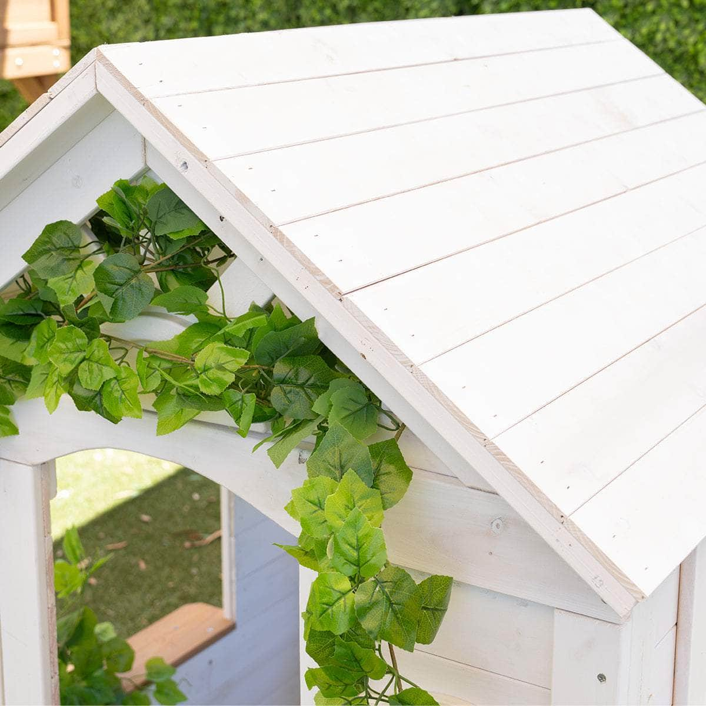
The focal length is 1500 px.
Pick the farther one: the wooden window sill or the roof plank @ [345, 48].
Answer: the wooden window sill
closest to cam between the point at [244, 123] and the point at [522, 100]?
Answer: the point at [244, 123]
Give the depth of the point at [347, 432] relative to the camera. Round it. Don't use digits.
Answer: one hundred seventy-five centimetres
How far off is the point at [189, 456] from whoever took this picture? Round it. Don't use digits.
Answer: one hundred ninety-three centimetres
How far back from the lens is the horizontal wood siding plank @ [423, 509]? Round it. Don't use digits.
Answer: one hundred eighty centimetres
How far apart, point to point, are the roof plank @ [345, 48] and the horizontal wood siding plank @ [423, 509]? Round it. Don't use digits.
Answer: sixty-four centimetres
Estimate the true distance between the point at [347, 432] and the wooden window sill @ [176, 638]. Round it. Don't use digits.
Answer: one hundred twenty-seven centimetres
